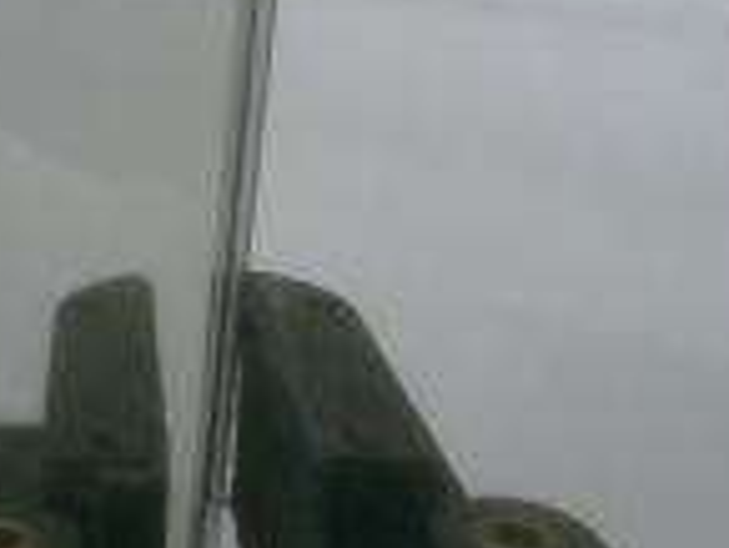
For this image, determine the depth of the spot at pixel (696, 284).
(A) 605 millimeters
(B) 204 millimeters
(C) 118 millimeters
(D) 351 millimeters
(B)
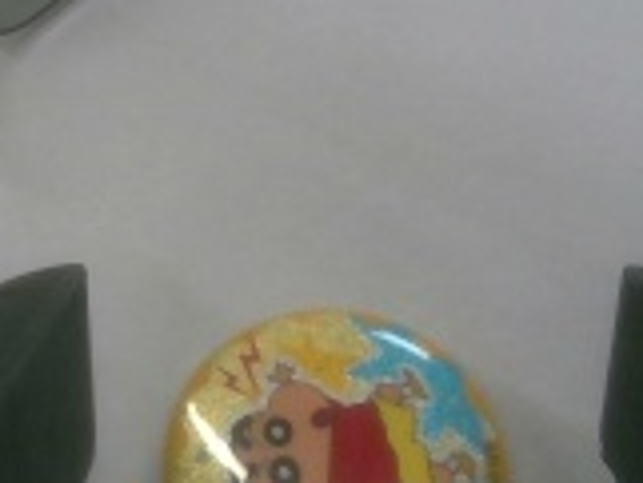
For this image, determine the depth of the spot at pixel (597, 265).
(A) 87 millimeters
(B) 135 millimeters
(B)
